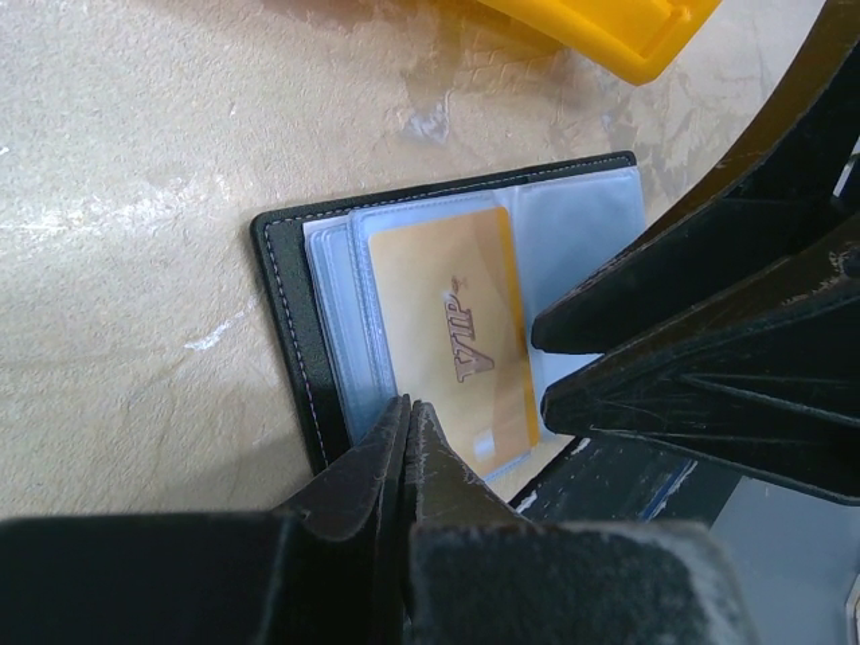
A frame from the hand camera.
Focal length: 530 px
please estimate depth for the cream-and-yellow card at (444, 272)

15.7 centimeters or so.

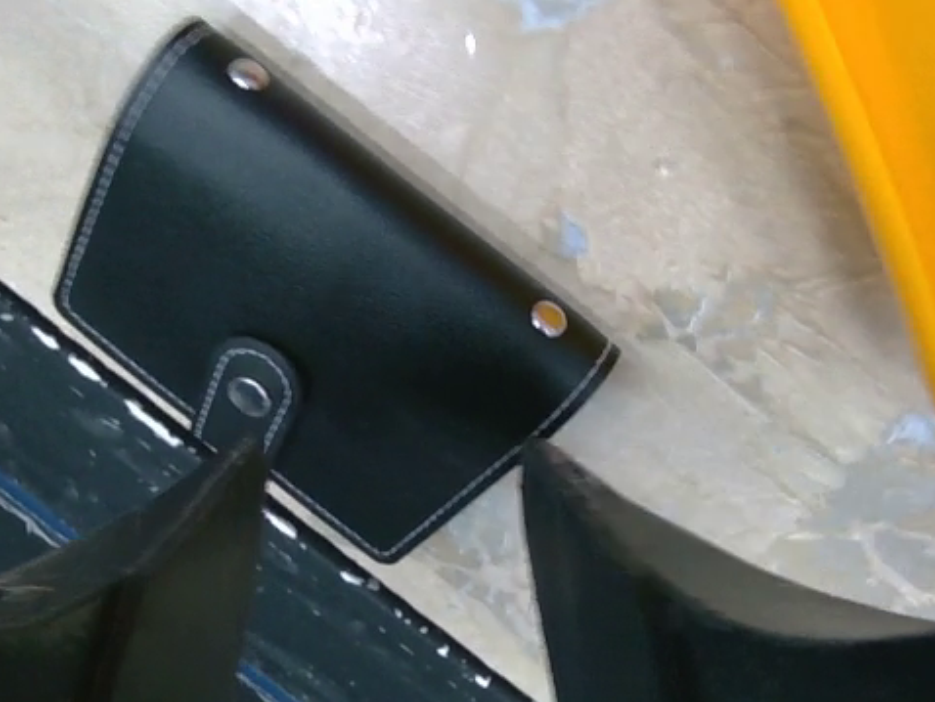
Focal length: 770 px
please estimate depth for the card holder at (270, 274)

15.4 centimeters or so.

